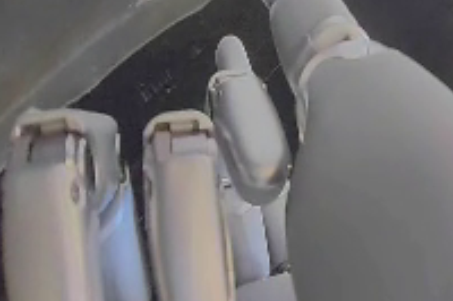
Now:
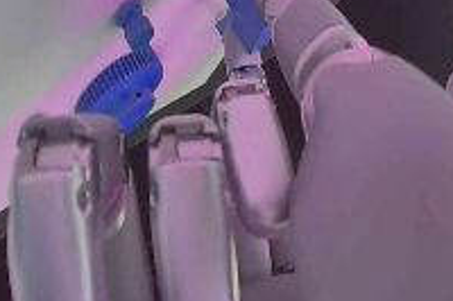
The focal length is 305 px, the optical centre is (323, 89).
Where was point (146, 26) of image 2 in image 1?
out of view
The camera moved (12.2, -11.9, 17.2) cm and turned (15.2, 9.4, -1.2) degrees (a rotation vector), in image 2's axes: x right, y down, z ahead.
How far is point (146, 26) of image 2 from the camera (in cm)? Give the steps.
In image 1: out of view, so can't triangulate
Depth by eye ~ 12.6 cm
